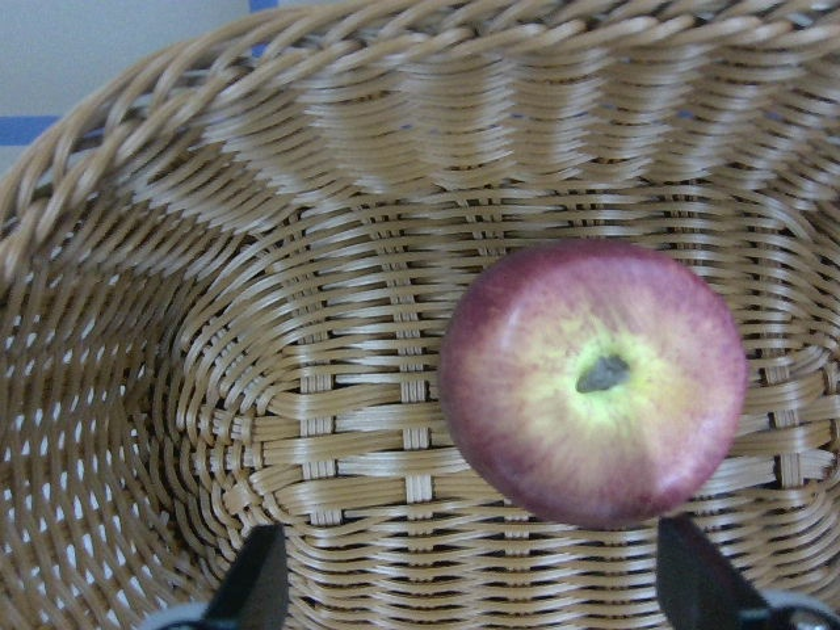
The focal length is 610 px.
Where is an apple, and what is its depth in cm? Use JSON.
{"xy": [593, 368], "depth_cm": 13.6}
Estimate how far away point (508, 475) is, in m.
0.140
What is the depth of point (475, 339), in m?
0.142
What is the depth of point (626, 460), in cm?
13.6
